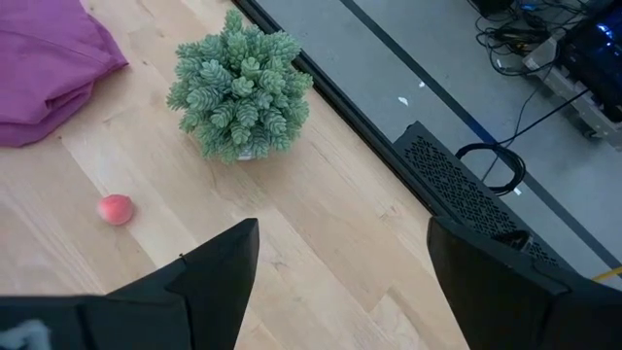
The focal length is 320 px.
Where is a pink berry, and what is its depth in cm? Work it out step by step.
Location: (115, 210)
Opposite edges: (112, 225), (118, 194)
Apparent size = sqrt((118 - 112)^2 + (225 - 194)^2) = 32 px
Real size: about 3.3 cm
Depth = focal length * real size / apparent size = 320 * 3.3 / 32 = 33.0 cm
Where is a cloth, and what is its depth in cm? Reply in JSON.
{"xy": [49, 58], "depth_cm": 36.8}
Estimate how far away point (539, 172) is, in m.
1.62
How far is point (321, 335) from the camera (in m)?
0.36
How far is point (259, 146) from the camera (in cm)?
32.3
